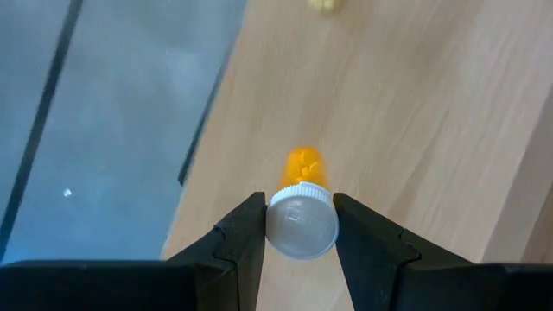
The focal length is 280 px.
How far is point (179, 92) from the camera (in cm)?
91.5
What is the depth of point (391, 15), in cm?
17.1
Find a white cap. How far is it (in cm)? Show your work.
Position in the image: (302, 216)
Endpoints: (302, 181), (302, 258)
Size in pixels = 258 - 181 = 77 px
Real size ≈ 2.6 cm
Distance = focal length · real size / size in pixels = 280 · 2.6 / 77 = 9.5 cm
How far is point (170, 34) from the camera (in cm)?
91.1
